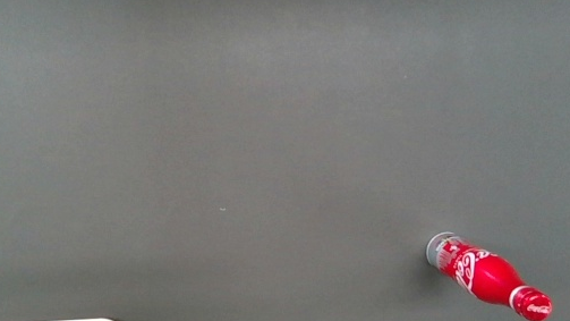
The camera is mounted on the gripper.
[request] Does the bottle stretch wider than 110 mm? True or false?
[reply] false
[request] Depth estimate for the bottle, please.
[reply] About 459 mm from the camera.
